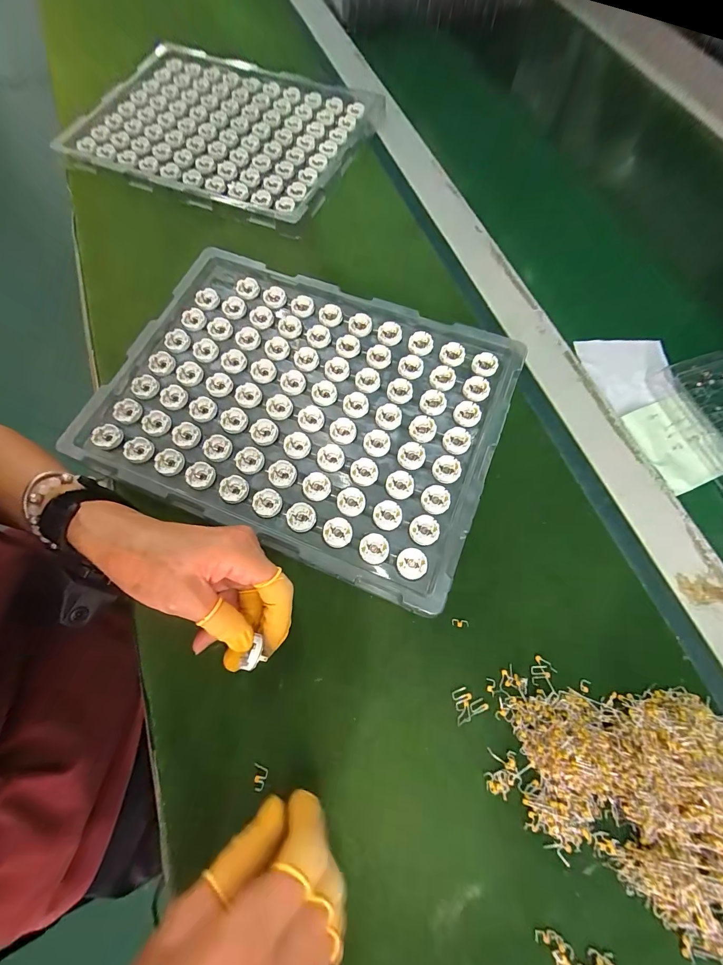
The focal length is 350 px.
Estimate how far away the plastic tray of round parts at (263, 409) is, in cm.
31.1
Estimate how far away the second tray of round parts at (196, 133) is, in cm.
44.8
